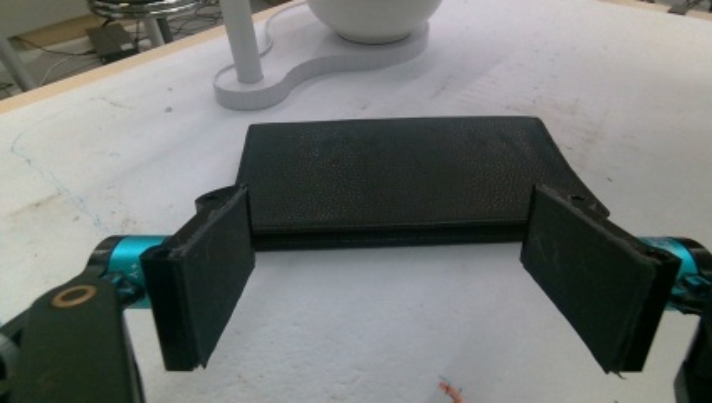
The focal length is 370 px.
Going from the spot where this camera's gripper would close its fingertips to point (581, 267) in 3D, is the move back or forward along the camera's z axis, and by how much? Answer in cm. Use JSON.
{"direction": "back", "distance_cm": 3.3}

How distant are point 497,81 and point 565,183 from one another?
154mm

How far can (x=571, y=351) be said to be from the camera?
14.9 cm

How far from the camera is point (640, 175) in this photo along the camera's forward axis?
0.750ft

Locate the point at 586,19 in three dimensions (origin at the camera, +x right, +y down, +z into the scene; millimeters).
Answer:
(279, -221, 438)

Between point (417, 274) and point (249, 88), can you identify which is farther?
point (249, 88)

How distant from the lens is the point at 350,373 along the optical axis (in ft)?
0.465

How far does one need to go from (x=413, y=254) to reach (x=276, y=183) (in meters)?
0.081

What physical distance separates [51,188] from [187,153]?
3.09 inches

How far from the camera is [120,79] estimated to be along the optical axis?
317mm

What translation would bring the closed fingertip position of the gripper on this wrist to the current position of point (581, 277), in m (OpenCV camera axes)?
(0.041, 0.010, -0.033)

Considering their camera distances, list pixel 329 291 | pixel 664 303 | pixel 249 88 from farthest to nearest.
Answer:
pixel 249 88
pixel 329 291
pixel 664 303

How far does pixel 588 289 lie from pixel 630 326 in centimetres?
1.1

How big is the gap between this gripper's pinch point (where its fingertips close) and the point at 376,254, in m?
0.072

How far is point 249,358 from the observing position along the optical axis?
14.5 centimetres

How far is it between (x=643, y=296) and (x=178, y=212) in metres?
0.205

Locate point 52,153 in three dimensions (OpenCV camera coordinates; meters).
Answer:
(-0.202, -0.032, 0.241)

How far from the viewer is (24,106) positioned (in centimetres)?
28.3

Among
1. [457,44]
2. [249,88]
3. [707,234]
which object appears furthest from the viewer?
[457,44]

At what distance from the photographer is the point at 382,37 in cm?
32.9

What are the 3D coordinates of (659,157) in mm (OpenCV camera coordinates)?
(203, -30, 243)

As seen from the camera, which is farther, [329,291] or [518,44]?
[518,44]

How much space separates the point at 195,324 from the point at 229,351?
8.6cm

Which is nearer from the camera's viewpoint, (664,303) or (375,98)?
(664,303)

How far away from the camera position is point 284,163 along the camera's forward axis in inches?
8.12

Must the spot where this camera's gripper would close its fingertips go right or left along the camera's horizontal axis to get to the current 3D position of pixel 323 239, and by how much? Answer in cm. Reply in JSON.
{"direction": "left", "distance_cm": 2.6}

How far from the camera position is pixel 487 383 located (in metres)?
0.139
